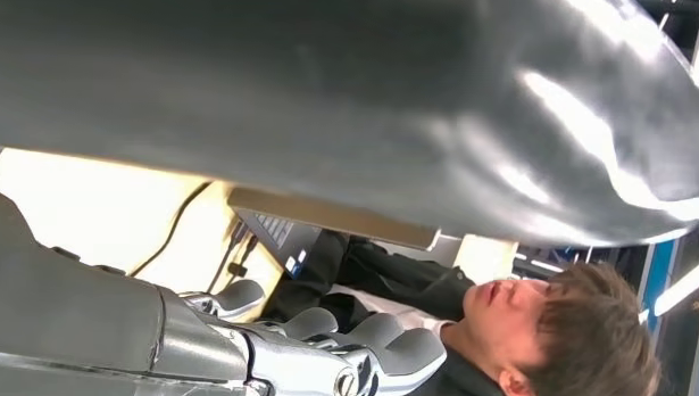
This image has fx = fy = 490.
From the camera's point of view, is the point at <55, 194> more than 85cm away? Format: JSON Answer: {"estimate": false}
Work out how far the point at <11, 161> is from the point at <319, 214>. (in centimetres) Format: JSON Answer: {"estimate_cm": 24.2}
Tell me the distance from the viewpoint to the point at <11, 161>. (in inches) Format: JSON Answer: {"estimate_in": 12.3}
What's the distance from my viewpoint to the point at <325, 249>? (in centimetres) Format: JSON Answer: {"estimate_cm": 70.2}
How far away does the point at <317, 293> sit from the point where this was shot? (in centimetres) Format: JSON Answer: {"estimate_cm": 69.1}
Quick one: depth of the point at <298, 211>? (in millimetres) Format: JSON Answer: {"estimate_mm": 462}
